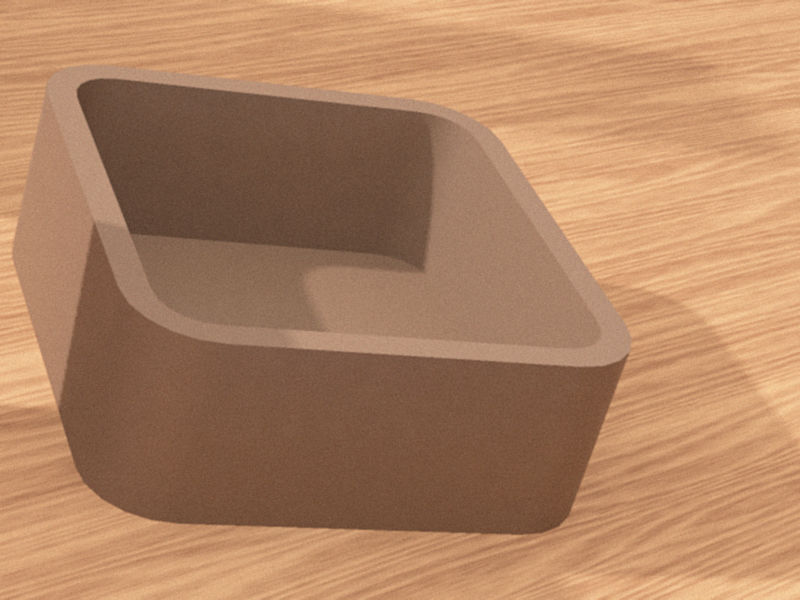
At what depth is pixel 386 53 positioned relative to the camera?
752 millimetres

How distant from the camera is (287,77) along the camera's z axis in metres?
0.714

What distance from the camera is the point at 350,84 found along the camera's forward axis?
0.723m

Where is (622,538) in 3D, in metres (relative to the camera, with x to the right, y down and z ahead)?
(0.052, 0.056, 0.540)

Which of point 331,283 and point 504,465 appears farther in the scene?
point 331,283

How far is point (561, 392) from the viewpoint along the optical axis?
51.0 centimetres

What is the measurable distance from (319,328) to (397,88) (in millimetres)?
168

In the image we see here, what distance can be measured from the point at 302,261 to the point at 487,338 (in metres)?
0.058

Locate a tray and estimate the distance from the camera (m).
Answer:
[307,256], 0.611 m

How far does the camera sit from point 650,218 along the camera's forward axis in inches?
27.42

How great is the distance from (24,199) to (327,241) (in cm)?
8.8

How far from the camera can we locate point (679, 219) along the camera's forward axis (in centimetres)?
70.1

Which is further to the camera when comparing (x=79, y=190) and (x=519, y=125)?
(x=519, y=125)

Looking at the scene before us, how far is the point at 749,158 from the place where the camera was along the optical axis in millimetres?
757

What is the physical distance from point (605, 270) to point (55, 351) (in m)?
0.190

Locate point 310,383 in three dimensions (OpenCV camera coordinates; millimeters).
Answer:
(-19, 18, 488)

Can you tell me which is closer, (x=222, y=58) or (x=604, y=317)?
(x=604, y=317)

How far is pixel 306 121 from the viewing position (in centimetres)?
59.3
